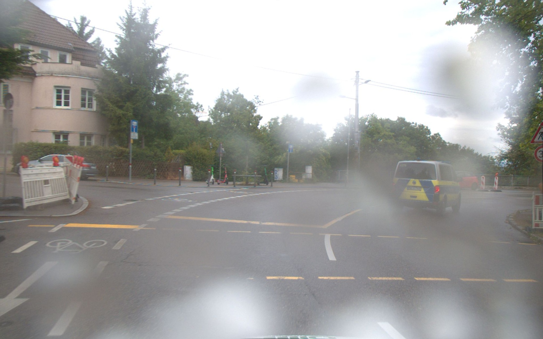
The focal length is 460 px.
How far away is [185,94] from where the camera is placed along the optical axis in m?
57.4

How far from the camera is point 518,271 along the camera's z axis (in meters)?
7.55

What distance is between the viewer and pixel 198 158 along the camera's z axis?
3394 centimetres

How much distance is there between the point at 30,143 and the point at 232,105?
23.4m

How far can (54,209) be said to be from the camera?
12171 mm

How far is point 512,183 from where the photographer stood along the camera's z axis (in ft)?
160

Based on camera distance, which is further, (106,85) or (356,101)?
(356,101)

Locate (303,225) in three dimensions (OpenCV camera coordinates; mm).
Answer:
(720, 1468, 12070)

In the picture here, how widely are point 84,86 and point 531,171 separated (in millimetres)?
42610

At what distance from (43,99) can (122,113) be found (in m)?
6.23

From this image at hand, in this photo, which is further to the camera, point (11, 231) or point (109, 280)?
point (11, 231)

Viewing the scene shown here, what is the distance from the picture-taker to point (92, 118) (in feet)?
110

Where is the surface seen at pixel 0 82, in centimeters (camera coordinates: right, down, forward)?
(-793, -231, 1316)

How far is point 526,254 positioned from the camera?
9426mm

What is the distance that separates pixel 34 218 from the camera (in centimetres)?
1094

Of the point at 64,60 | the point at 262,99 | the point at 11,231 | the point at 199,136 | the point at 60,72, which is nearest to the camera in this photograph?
the point at 11,231

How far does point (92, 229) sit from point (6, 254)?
2636 millimetres

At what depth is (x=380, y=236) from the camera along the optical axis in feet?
35.5

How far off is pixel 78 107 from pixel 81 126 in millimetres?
1286

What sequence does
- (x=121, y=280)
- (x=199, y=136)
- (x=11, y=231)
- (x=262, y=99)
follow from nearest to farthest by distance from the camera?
(x=121, y=280)
(x=11, y=231)
(x=262, y=99)
(x=199, y=136)

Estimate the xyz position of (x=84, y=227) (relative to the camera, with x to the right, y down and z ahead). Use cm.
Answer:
(-419, 127, 1002)

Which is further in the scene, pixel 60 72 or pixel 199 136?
pixel 199 136

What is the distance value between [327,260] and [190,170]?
89.7 feet
